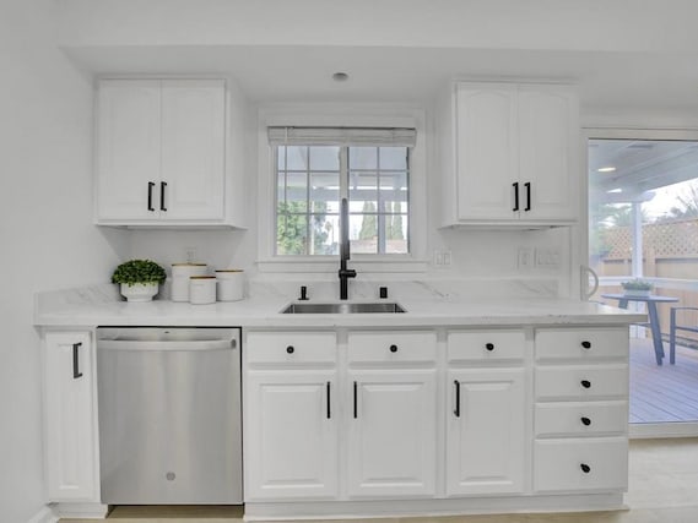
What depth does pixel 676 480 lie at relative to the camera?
1965 mm

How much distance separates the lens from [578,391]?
66.7 inches

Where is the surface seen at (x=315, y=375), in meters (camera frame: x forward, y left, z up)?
(1.65, 0.15, -0.51)

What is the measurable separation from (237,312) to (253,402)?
406 millimetres

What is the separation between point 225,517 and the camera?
1.70m

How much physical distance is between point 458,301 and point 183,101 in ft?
6.21

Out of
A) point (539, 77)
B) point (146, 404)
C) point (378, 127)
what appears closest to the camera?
point (146, 404)

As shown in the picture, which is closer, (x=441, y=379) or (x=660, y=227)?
(x=441, y=379)

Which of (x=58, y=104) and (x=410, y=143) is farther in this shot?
(x=410, y=143)

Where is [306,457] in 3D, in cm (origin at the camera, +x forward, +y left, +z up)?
(166, 19, -88)

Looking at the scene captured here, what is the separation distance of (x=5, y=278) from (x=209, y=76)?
4.33 feet

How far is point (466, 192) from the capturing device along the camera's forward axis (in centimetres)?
201

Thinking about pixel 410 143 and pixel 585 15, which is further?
pixel 410 143

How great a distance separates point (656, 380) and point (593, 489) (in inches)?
49.7

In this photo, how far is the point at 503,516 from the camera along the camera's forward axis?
172 cm

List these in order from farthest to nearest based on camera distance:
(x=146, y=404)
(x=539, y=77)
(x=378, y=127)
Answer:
1. (x=378, y=127)
2. (x=539, y=77)
3. (x=146, y=404)

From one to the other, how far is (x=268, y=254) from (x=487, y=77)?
163cm

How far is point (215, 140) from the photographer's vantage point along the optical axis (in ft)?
6.56

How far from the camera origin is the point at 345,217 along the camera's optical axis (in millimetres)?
2192

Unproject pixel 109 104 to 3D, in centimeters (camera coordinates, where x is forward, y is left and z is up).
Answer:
(200, 128, 84)

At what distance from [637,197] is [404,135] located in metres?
1.64

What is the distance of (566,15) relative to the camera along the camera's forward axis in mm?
1746

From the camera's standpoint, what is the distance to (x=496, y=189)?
2008 millimetres
